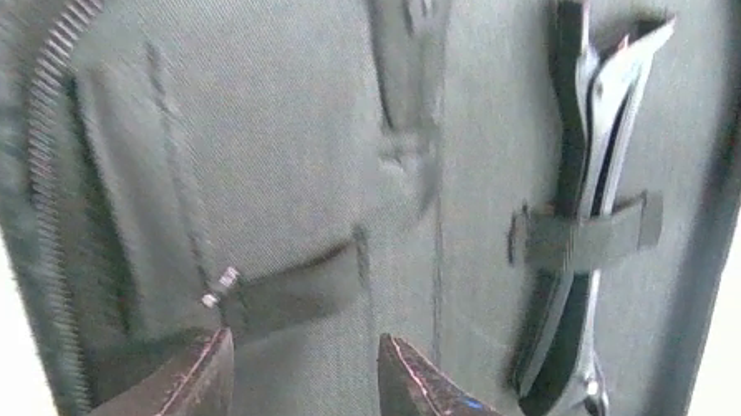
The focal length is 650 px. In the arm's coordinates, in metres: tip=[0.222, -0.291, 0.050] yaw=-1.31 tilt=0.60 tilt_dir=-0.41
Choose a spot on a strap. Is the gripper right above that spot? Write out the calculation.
Strap: pixel (549, 241)
Going straight down, the gripper lands at: (268, 304)
Gap right in the image ≈ 0.083 m
Gap up in the image ≈ 0.009 m
Image right, in the arm's axes = (cos(yaw), sin(yaw)) = (cos(-1.31), sin(-1.31)) = (0.258, -0.966)
Image up, in the arm's axes = (-sin(yaw), cos(yaw)) = (0.966, 0.258)
Move = gap right · image right + gap up · image up = 0.083 · (0.258, -0.966) + 0.009 · (0.966, 0.258) = (0.030, -0.078) m
Target = tip + move = (0.222, -0.291) + (0.030, -0.078) = (0.252, -0.369) m
Length of the move = √(0.030² + (-0.078)²) = 0.084 m
Lined up (within 0.02 m)? 0.084 ≥ 0.02, so no
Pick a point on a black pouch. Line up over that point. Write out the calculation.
Black pouch: pixel (277, 133)
Going straight down, the gripper lands at: (268, 304)
Gap right in the image ≈ 0.005 m
Gap up in the image ≈ 0.043 m
Image right, in the arm's axes = (cos(yaw), sin(yaw)) = (cos(-1.31), sin(-1.31)) = (0.258, -0.966)
Image up, in the arm's axes = (-sin(yaw), cos(yaw)) = (0.966, 0.258)
Move = gap right · image right + gap up · image up = 0.005 · (0.258, -0.966) + 0.043 · (0.966, 0.258) = (0.043, 0.006) m
Target = tip + move = (0.222, -0.291) + (0.043, 0.006) = (0.265, -0.285) m
Length of the move = √(0.043² + 0.006²) = 0.043 m
Lined up already (within 0.02 m)? 0.043 ≥ 0.02, so no
